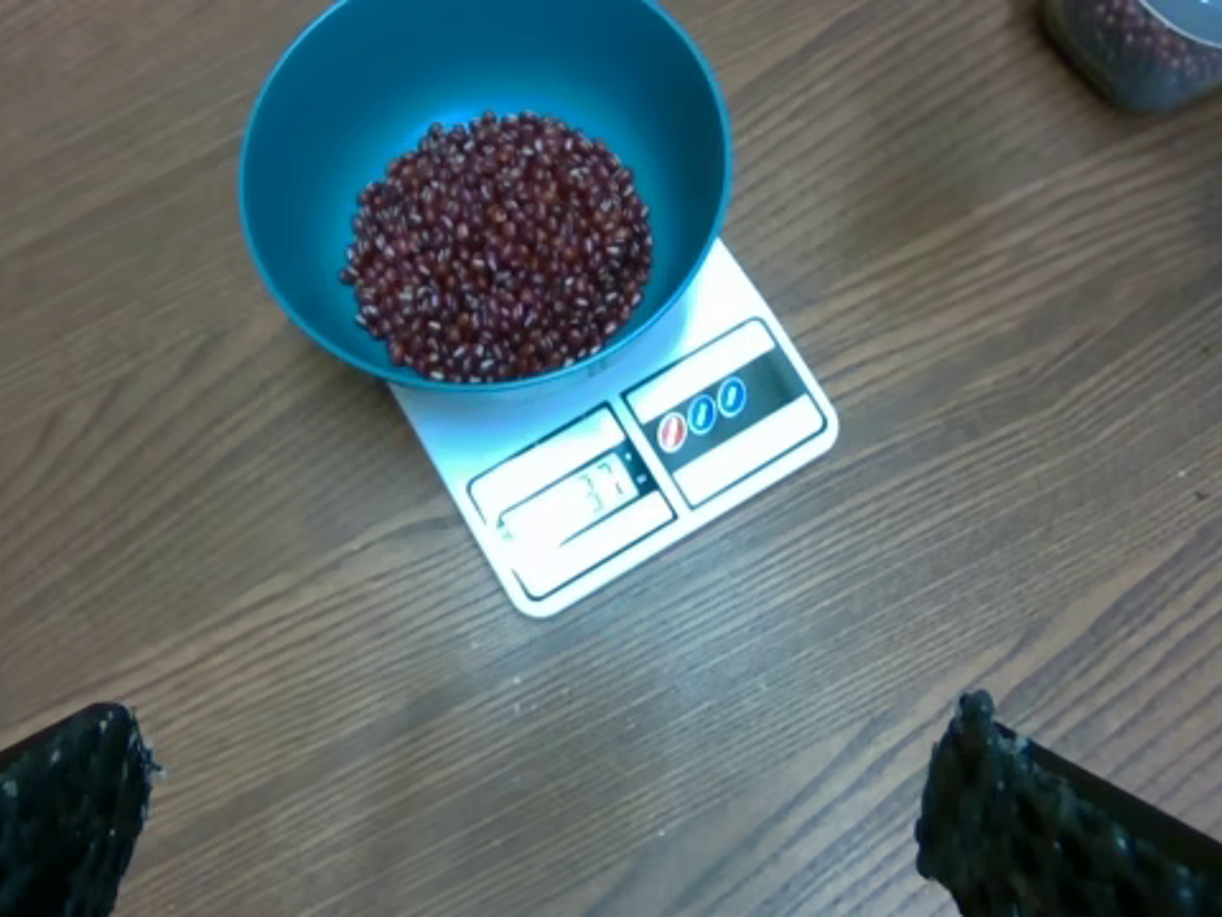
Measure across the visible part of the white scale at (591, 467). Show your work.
Real size ≈ 15.0 cm
Edges: (461, 509), (776, 326)
Size in pixels = sqrt((776 - 461)^2 + (509 - 326)^2) = 364 px
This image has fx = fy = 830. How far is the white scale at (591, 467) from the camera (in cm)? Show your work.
Distance = focal length * real size / size in pixels = 830 * 15.0 / 364 = 34.2 cm
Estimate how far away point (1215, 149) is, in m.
0.373
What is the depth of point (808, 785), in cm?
31.8
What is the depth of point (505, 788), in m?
0.325
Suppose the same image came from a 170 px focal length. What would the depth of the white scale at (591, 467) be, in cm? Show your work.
Distance = focal length * real size / size in pixels = 170 * 15.0 / 364 = 7.0 cm
